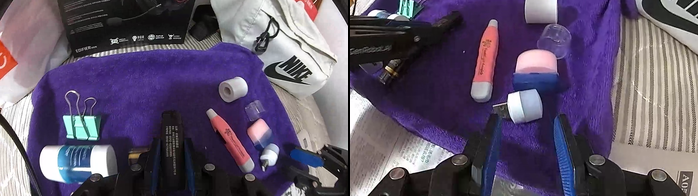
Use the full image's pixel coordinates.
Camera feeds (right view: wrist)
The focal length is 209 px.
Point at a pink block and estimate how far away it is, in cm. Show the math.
Position in the image: (536, 68)
Edge pixels: (517, 61), (557, 61)
Apparent span = 557 - 517 = 40 px
Real span: about 3.2 cm
Distance = focal length * real span / apparent span = 209 * 3.2 / 40 = 16.7 cm
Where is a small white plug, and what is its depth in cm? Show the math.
Position in the image: (525, 106)
Edge pixels: (515, 92), (520, 122)
Apparent span = sqrt((520 - 515)^2 + (122 - 92)^2) = 30 px
Real span: about 2.2 cm
Distance = focal length * real span / apparent span = 209 * 2.2 / 30 = 15.3 cm
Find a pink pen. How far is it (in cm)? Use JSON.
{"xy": [485, 61], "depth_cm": 17.9}
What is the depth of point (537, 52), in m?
0.17
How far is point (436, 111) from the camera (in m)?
0.17
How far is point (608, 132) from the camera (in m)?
0.12
